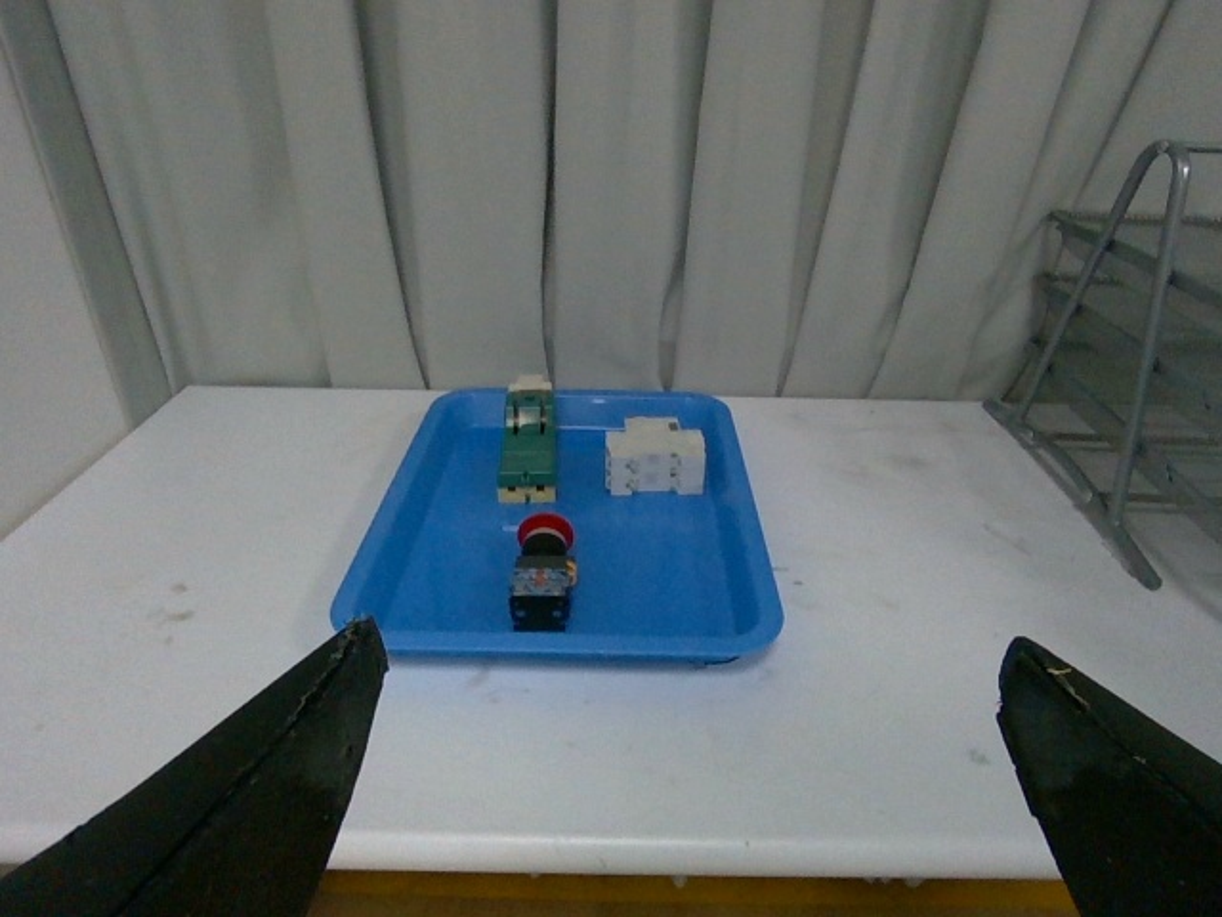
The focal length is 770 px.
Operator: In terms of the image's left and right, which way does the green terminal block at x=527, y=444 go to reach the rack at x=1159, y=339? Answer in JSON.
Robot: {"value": "right"}
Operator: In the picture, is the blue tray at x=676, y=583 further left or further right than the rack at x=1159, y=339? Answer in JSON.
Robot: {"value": "left"}
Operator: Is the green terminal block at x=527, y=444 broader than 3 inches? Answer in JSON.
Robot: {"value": false}
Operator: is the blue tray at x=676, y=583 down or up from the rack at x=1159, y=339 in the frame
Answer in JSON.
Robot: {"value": "down"}
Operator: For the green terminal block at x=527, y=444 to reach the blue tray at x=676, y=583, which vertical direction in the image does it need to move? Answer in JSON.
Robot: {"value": "down"}
